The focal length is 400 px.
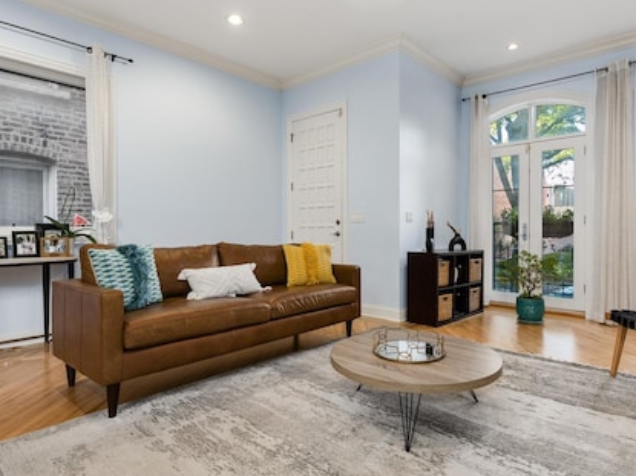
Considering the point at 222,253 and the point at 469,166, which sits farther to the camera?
the point at 469,166

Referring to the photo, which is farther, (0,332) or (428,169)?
(428,169)

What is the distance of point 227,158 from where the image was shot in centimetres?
500

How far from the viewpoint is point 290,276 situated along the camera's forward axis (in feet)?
11.8

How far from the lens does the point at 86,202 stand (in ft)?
13.4

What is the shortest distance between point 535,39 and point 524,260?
2.45m

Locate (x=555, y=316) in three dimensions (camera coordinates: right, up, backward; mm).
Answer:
(2807, -916, -4414)

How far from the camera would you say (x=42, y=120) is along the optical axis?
3.86 m

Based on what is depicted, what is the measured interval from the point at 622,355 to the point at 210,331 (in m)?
3.09

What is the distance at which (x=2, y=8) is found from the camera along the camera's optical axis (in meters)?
3.56

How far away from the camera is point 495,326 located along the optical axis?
3985 mm

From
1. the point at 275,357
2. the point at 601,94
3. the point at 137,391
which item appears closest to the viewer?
the point at 137,391

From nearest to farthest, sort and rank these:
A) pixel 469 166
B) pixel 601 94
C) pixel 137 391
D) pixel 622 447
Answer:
pixel 622 447, pixel 137 391, pixel 601 94, pixel 469 166

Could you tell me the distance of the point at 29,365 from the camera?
315cm

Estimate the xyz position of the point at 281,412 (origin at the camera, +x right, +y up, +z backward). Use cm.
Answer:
(-18, -93, -216)

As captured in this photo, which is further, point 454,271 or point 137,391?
point 454,271

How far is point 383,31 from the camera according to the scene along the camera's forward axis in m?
4.06

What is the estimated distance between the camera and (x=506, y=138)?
5.03 meters

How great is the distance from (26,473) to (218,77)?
431 cm

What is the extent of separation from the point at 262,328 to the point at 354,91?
3120 millimetres

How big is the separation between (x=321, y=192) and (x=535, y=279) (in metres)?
2.76

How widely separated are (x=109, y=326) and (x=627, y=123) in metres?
4.99

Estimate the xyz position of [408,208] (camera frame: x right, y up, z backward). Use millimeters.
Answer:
(1040, 333, -4382)
